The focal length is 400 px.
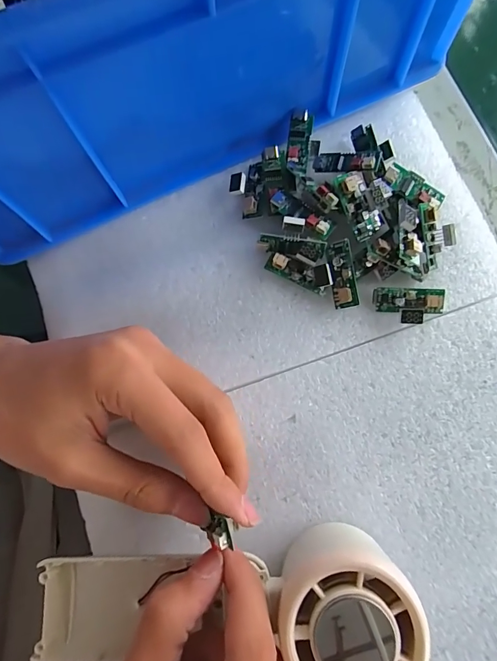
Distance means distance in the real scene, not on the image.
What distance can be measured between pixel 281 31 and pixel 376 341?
0.534ft

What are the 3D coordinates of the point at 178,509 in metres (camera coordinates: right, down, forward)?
(-0.030, 0.077, 0.170)

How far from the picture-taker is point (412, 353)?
0.724ft

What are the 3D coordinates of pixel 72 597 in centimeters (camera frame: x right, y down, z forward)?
(-8.3, 12.6, 18.7)

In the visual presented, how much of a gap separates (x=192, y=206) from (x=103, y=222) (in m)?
0.057

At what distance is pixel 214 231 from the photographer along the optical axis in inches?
9.72

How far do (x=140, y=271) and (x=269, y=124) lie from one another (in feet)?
0.401

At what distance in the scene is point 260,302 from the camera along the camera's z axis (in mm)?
234

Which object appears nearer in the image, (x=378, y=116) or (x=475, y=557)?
(x=475, y=557)

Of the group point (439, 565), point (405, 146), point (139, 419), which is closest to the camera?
point (139, 419)

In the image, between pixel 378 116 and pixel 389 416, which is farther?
pixel 378 116

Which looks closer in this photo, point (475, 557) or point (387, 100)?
point (475, 557)

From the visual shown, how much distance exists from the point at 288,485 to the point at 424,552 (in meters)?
0.075

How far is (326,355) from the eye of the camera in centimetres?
22.4

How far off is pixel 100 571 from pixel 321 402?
5.45 inches

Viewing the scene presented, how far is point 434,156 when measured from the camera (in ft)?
0.831

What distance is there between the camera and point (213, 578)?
158 mm

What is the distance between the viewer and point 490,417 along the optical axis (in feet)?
0.698

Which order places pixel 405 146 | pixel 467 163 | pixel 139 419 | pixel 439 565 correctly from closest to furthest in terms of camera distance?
pixel 139 419
pixel 439 565
pixel 405 146
pixel 467 163

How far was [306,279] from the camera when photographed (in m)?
0.230

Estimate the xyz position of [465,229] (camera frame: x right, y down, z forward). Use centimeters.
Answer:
(13.2, -6.1, 23.8)

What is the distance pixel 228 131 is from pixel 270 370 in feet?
0.481

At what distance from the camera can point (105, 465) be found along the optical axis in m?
0.167
